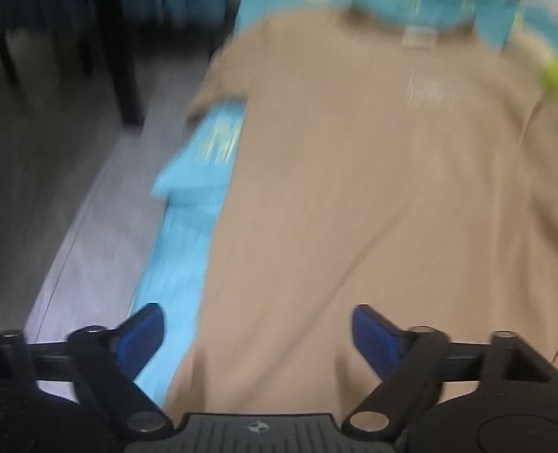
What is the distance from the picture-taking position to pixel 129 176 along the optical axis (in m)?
0.853

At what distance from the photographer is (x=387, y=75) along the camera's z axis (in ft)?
1.502

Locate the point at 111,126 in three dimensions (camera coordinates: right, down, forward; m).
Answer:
(-0.454, -0.272, 0.942)

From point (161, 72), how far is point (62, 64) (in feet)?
1.331

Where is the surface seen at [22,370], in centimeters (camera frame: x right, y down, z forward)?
(-6.2, 3.6, 7.2)

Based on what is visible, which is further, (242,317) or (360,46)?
(360,46)

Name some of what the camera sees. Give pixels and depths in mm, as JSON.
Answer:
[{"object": "tan t-shirt", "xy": [399, 190], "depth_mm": 356}, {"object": "dark table leg", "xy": [115, 17], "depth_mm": 672}, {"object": "turquoise bed sheet", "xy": [179, 272], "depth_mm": 309}]

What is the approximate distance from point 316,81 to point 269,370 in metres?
0.338

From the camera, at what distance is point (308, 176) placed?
0.357 meters

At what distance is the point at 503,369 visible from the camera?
3.08 inches

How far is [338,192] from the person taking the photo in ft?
1.146

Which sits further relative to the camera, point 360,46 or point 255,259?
point 360,46

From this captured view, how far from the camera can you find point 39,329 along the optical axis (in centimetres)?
62.8

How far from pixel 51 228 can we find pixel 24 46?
39.17 inches

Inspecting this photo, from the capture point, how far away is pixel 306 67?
1.488ft

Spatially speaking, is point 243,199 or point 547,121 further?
point 547,121

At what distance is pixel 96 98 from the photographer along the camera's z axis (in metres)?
1.001

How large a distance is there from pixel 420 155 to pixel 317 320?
22.1cm
